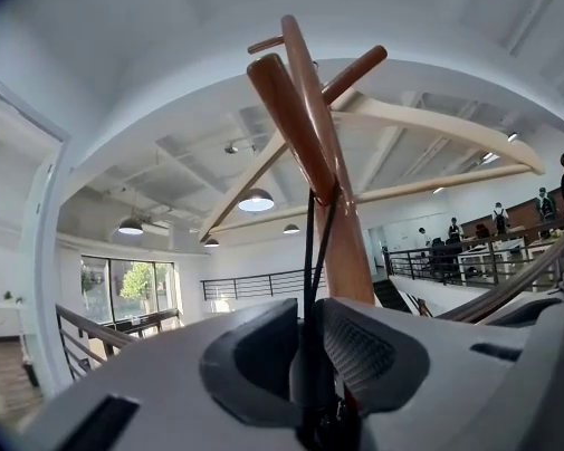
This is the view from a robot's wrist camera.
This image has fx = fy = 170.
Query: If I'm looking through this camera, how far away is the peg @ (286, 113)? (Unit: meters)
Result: Looks like 0.08 m.
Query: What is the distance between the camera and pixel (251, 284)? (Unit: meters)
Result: 5.92 m from the camera.
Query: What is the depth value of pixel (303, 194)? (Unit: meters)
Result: Estimated at 5.58 m.
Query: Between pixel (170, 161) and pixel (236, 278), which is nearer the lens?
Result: Should be pixel (170, 161).
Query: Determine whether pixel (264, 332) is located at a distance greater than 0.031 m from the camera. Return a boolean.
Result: True
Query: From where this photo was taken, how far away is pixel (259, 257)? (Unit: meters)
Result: It's 6.10 m away.
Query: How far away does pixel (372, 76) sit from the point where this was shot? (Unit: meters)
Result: It's 0.64 m away.
